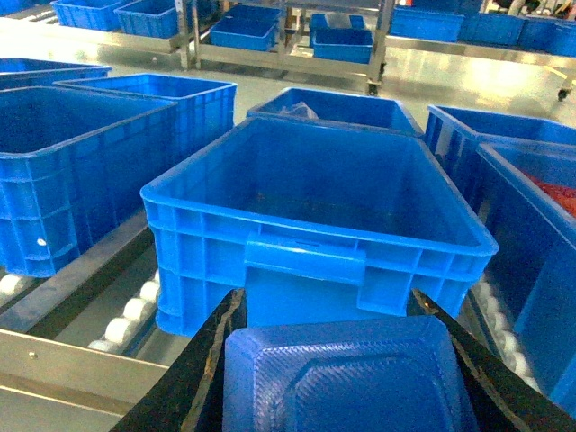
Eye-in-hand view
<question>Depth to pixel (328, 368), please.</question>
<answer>About 6.2 cm.</answer>
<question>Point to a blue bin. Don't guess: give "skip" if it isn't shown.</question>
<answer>(306, 247)</answer>
